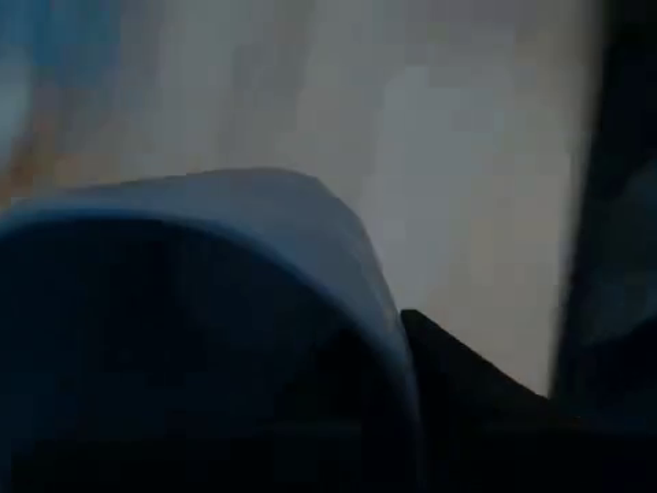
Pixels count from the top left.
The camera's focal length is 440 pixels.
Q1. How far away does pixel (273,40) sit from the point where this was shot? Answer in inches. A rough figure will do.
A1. 11 in.

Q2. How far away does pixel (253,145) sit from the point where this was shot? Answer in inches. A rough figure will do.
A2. 10 in.

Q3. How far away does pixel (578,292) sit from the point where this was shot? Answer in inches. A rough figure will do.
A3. 10 in.

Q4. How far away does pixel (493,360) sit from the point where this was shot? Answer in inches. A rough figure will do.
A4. 10 in.

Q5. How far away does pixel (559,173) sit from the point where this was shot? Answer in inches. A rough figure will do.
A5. 11 in.

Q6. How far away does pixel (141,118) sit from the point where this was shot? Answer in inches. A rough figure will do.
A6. 10 in.

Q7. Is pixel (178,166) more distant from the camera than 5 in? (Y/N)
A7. Y.

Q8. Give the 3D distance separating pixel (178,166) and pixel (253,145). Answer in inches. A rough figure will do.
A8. 2 in.

